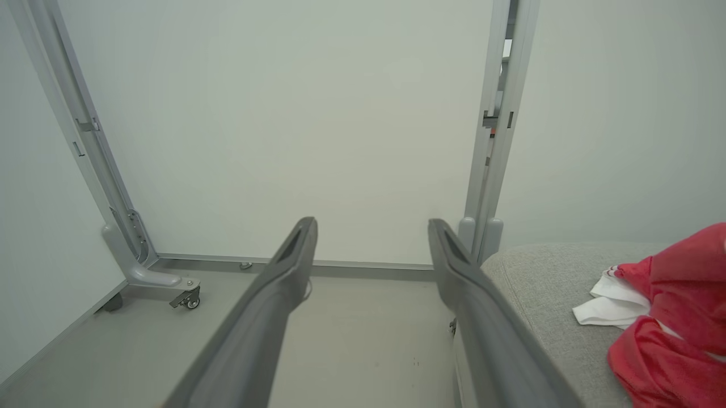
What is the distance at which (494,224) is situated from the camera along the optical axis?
26.45 inches

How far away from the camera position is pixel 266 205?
2.377 ft

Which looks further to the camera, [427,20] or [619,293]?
[427,20]

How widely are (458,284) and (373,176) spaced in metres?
0.59

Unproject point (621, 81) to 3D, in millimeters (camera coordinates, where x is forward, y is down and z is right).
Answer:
(516, -236, 498)

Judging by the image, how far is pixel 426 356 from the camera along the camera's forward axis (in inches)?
23.51

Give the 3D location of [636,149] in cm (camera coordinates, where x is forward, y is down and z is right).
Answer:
(56.6, -11.3, 57.5)

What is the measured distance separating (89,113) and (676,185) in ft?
4.49

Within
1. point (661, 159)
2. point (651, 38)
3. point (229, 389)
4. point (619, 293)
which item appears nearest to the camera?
point (229, 389)

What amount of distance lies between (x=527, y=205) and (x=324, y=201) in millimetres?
486

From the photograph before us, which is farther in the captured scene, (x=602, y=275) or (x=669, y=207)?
(x=669, y=207)

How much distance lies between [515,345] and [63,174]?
84.8cm

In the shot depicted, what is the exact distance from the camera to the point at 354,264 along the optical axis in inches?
30.62

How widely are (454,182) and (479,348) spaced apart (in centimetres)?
61.9

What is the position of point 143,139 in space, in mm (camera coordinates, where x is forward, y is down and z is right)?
(674, -160, -544)

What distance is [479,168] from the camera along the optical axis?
24.84 inches

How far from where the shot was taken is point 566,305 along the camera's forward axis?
11.67 inches

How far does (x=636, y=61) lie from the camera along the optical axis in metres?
0.50

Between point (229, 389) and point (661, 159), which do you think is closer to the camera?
point (229, 389)

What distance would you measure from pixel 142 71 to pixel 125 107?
4.23 inches

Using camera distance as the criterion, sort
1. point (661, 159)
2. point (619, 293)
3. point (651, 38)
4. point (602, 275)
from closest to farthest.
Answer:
point (619, 293) < point (602, 275) < point (651, 38) < point (661, 159)

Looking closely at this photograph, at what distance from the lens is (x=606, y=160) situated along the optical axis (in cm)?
58.4

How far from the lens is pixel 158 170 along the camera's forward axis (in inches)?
27.90
